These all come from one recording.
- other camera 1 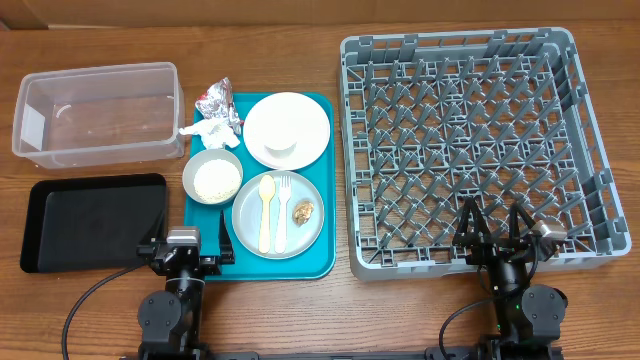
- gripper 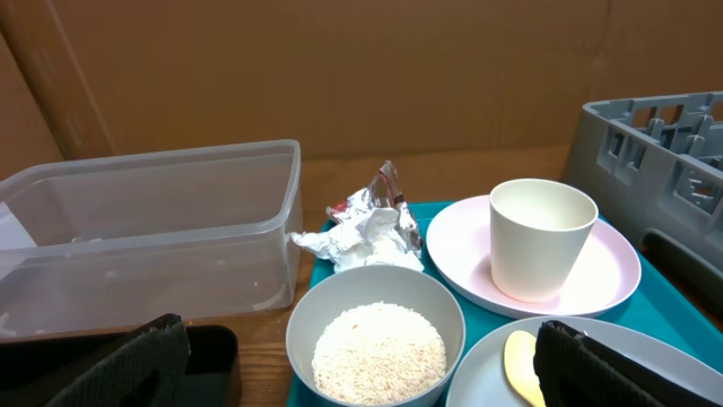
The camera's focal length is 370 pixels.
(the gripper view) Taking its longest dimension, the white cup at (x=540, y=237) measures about 10.3 cm.
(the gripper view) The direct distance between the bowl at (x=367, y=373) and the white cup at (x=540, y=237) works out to 15.5 cm.
